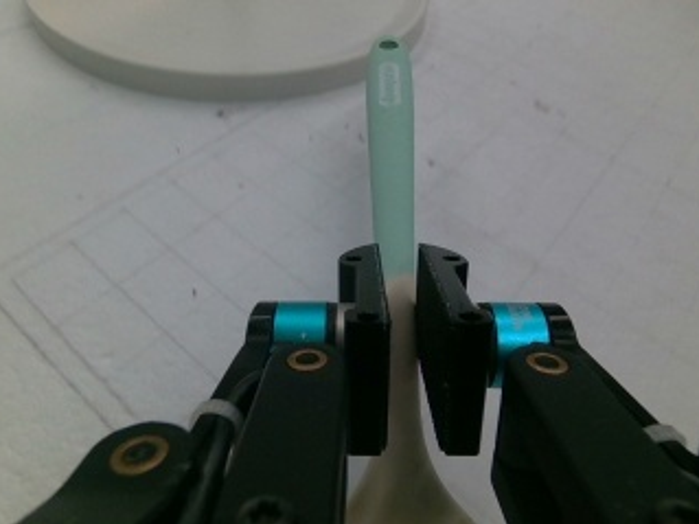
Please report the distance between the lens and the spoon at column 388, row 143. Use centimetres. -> 12.9 centimetres
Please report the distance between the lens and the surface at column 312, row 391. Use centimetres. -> 6.4 centimetres
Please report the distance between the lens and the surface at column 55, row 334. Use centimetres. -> 13.2 centimetres
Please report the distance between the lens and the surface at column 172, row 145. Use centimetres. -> 18.2 centimetres
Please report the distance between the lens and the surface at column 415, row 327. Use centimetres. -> 10.5 centimetres
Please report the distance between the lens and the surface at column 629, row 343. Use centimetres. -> 14.7 centimetres
